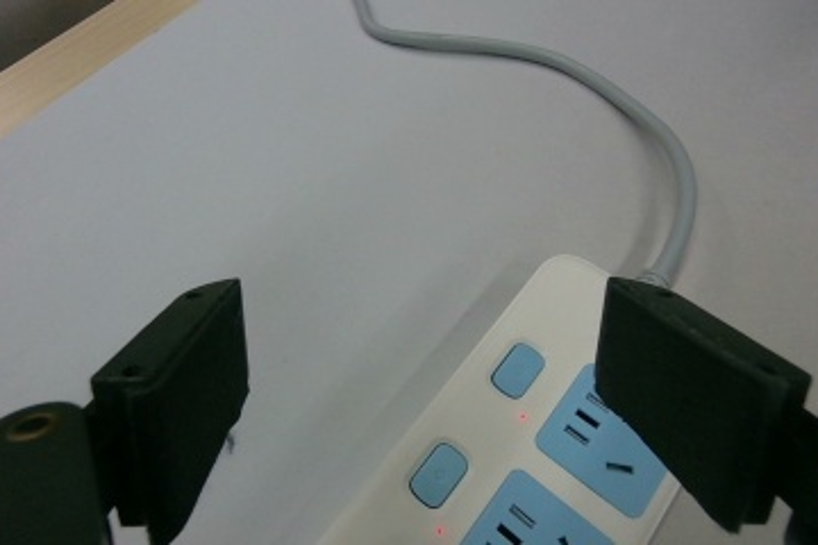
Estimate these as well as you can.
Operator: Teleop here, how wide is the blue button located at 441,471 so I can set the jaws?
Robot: 0.011 metres
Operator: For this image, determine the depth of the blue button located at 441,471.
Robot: 0.150 metres
